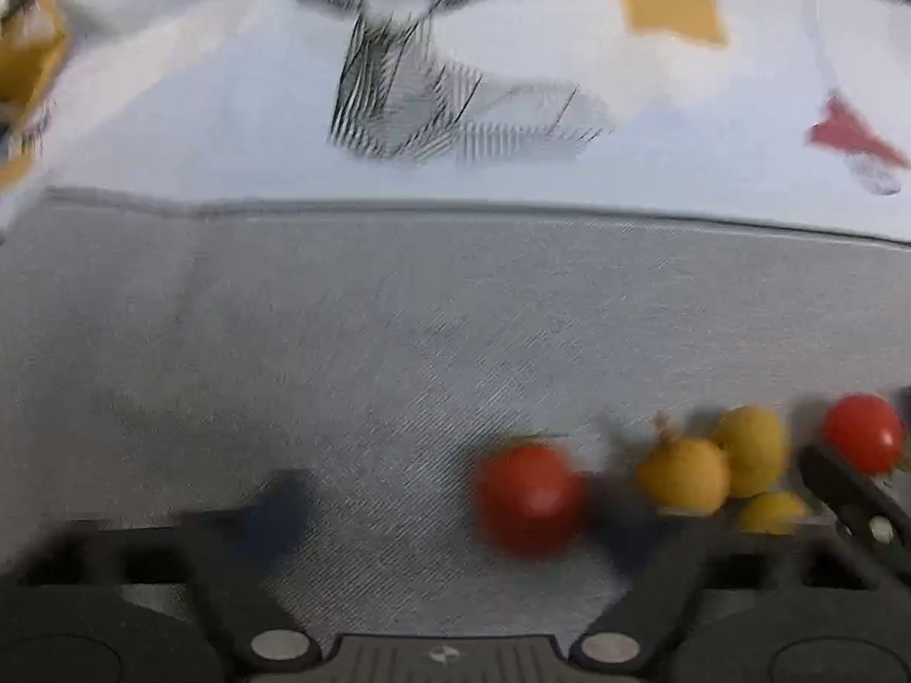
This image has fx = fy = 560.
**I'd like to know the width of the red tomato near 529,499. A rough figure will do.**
3 centimeters

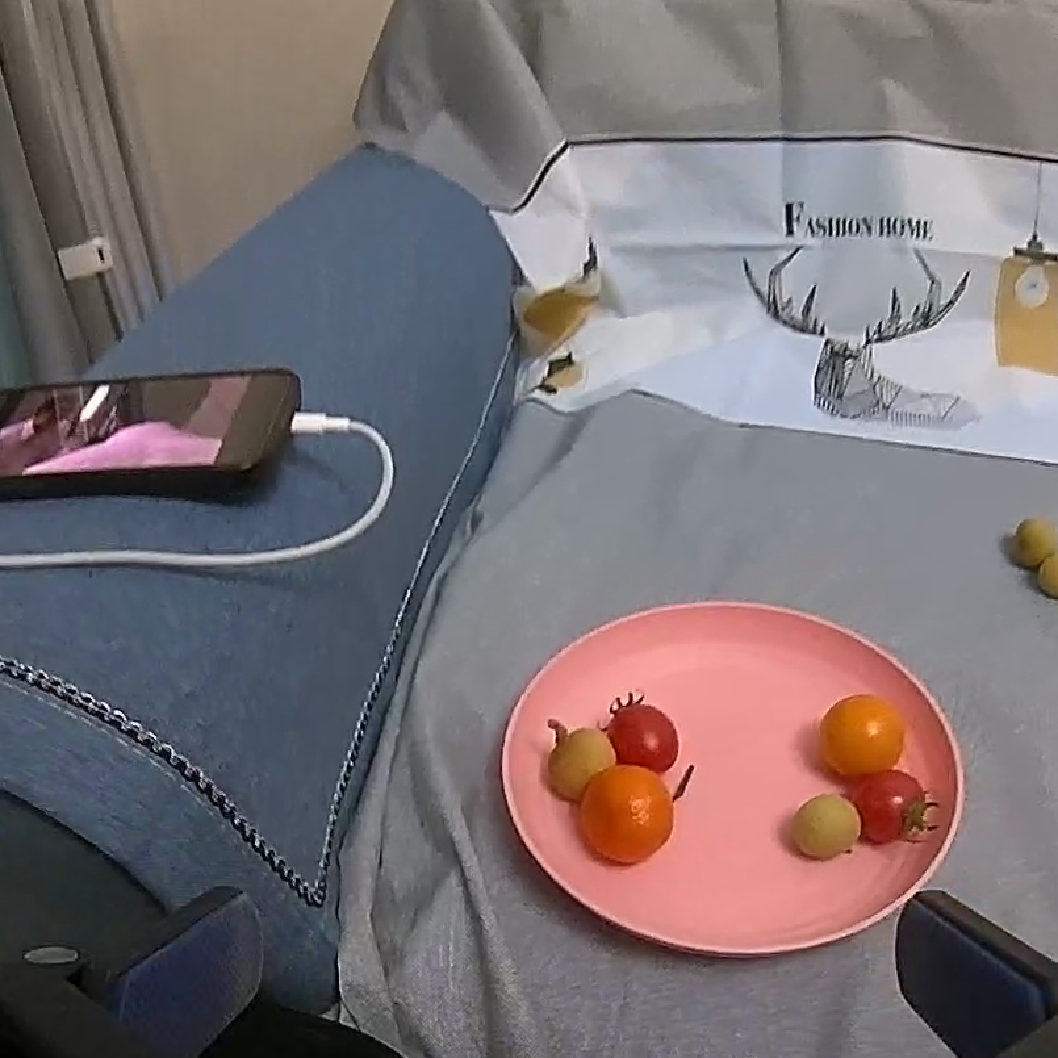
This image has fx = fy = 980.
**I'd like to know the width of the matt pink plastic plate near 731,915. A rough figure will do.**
20 centimeters

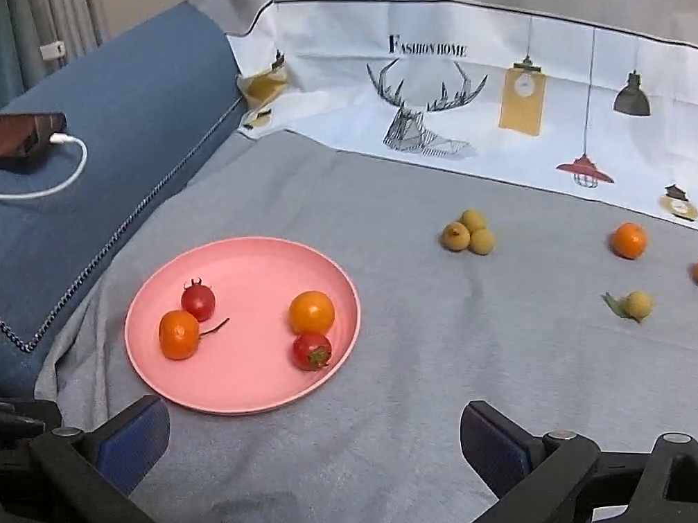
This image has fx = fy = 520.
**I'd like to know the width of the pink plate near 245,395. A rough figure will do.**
20 centimeters

